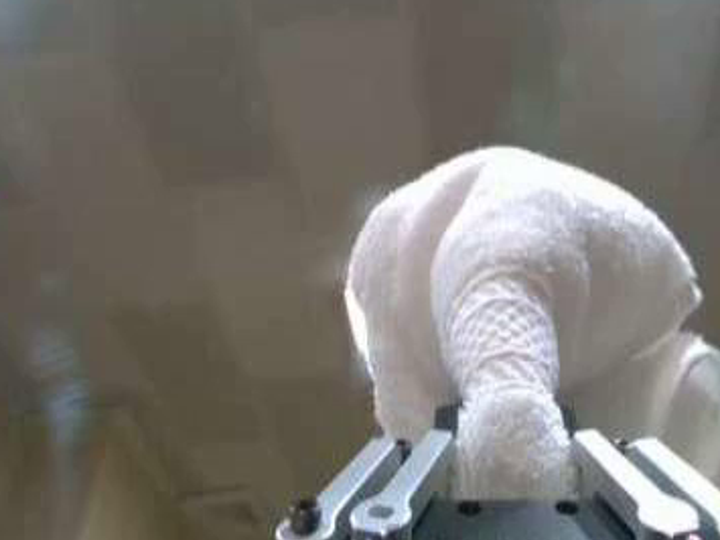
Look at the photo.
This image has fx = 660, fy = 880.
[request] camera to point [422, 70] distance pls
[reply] 4.1 ft.
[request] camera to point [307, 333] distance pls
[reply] 5.7 ft.
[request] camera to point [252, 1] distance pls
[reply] 3.9 ft.
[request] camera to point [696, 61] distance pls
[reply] 3.9 ft.
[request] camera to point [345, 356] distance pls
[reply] 5.9 ft.
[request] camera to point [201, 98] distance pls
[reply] 4.3 ft.
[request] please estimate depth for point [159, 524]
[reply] 7.2 ft.
